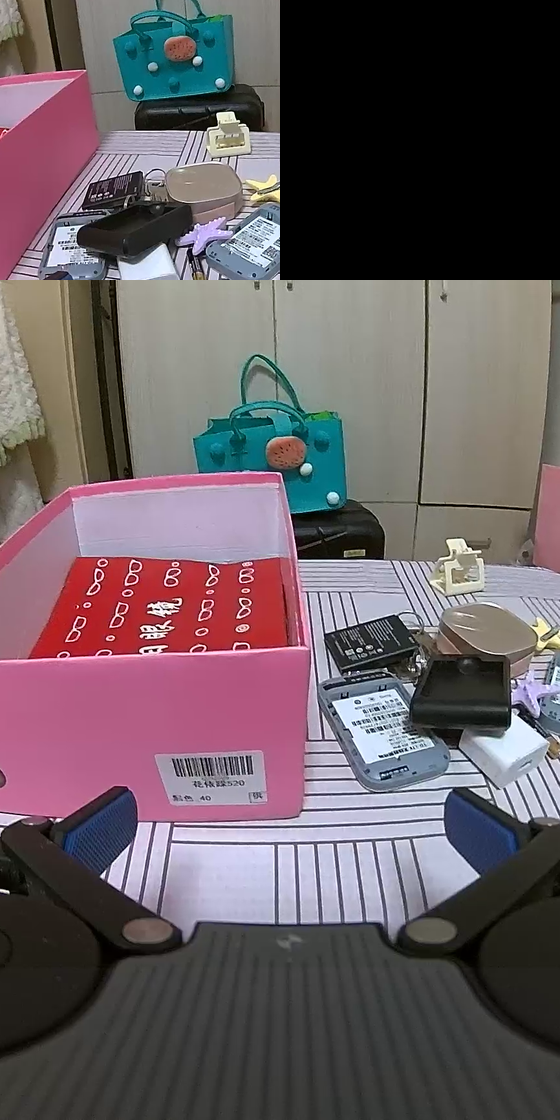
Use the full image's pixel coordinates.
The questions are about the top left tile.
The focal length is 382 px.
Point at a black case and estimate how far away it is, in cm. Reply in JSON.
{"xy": [134, 227], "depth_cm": 31.4}
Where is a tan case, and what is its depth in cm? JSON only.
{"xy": [203, 186], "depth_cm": 37.0}
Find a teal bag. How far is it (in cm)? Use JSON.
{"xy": [172, 59], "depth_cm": 96.0}
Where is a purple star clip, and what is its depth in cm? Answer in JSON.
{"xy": [206, 236], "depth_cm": 32.1}
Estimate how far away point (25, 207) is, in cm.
32.5
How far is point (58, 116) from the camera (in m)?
0.389
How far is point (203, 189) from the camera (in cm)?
36.4
